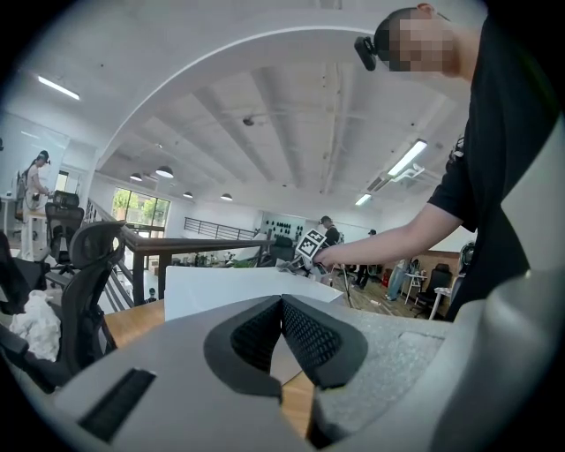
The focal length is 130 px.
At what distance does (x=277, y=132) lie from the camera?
280.1 centimetres

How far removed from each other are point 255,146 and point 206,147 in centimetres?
179.6

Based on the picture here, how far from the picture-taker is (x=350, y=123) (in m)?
2.12

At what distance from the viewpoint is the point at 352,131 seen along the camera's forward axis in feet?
7.62

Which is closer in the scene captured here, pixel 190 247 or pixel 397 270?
pixel 190 247

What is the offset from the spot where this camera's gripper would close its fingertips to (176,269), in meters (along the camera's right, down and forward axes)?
(-0.302, 0.066, 0.197)

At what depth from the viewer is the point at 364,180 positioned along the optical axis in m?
4.04

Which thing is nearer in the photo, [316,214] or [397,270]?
[397,270]

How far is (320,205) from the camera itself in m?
5.24

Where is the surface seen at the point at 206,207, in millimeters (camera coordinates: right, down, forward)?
(-3836, -1016, 6223)

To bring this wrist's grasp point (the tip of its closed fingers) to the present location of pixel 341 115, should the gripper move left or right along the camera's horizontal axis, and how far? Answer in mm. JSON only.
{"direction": "right", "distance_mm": 1050}

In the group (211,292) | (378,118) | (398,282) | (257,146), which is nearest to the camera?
(211,292)

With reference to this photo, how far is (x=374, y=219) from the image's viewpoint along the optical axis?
182.97 inches

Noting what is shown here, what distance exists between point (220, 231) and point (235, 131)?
4413 mm

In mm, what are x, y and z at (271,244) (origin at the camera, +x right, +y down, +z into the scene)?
(-158, 272, 2004)

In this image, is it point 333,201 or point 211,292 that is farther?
point 333,201

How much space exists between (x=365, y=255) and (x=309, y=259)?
0.18m

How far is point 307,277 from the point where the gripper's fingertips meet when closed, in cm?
45.1

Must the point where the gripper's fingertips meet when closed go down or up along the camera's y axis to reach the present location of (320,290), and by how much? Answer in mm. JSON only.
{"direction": "down", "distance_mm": 155}

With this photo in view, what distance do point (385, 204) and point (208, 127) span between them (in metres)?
6.54

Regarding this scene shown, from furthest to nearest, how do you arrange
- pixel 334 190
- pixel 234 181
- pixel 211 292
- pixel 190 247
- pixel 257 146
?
pixel 234 181 → pixel 334 190 → pixel 257 146 → pixel 190 247 → pixel 211 292

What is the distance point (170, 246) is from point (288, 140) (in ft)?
12.00

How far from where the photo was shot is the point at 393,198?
11.951ft

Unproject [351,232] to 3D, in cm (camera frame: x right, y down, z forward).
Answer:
(268.6, 21.6, 480.2)

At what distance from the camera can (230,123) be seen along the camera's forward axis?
2760 mm

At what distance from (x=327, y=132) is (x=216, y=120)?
2.66m

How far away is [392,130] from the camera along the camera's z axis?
182.8 centimetres
